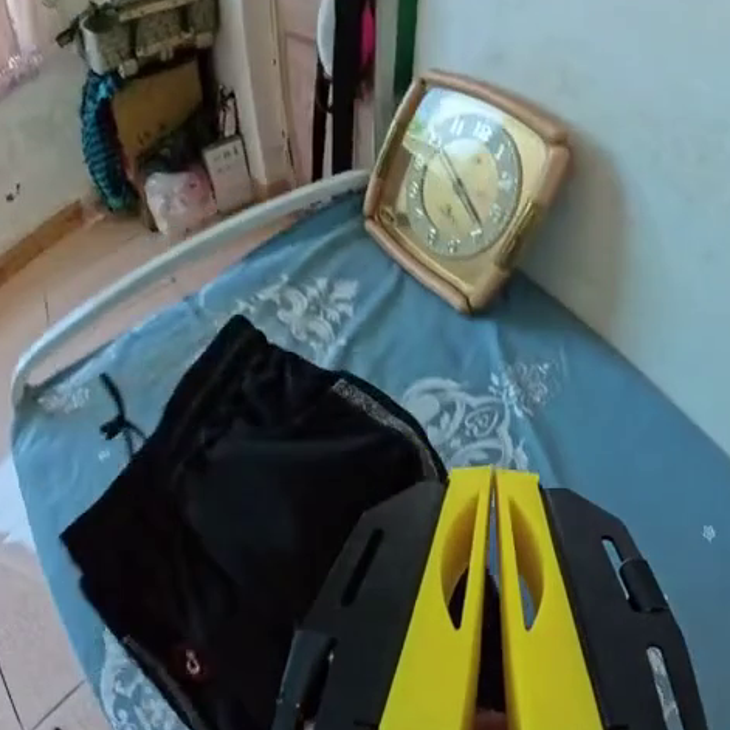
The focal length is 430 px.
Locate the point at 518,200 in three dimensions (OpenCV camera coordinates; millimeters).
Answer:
(204, -247, 601)

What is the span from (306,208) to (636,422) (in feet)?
2.429

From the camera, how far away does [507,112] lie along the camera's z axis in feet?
1.932

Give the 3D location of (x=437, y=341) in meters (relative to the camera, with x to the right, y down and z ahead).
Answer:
(0.110, -0.037, 0.679)

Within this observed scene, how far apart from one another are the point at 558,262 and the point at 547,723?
2.382 feet

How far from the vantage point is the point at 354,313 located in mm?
732

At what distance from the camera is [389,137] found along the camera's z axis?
30.22 inches

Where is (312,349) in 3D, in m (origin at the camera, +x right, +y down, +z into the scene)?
(-0.081, -0.025, 0.693)

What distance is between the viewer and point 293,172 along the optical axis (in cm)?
160.9

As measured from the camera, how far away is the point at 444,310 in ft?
2.355

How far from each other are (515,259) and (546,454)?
30.1 centimetres

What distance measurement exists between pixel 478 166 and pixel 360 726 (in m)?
0.724

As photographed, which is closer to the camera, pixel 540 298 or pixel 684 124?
pixel 684 124

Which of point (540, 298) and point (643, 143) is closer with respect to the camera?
point (643, 143)

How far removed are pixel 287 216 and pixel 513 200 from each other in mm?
482

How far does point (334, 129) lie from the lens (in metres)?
0.878

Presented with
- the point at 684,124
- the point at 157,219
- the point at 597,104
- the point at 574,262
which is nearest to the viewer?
the point at 684,124

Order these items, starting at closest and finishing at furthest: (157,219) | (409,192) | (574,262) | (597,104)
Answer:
(597,104) < (574,262) < (409,192) < (157,219)

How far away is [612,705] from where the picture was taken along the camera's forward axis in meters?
0.044

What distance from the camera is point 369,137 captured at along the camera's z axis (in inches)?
33.64

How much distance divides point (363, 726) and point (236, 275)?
84.8cm

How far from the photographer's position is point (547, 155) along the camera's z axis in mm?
547
